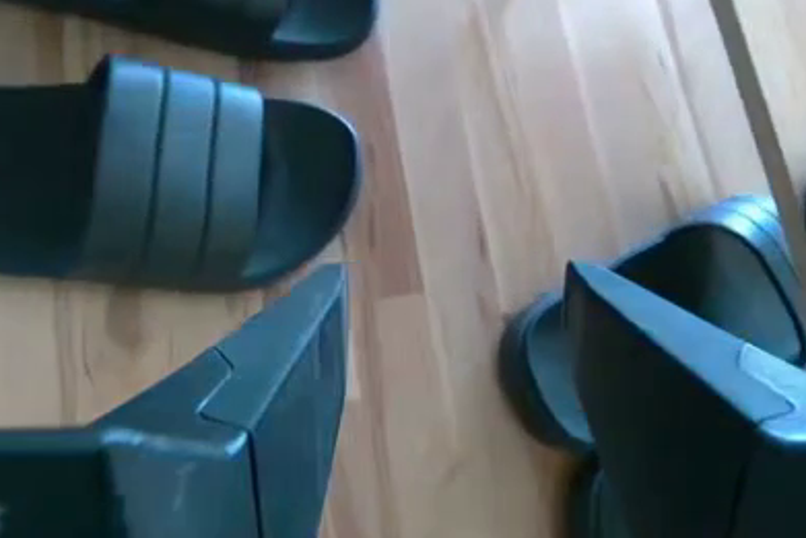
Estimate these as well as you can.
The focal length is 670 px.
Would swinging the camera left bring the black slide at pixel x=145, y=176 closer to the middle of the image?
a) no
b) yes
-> b
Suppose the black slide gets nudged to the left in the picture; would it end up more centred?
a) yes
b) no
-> b
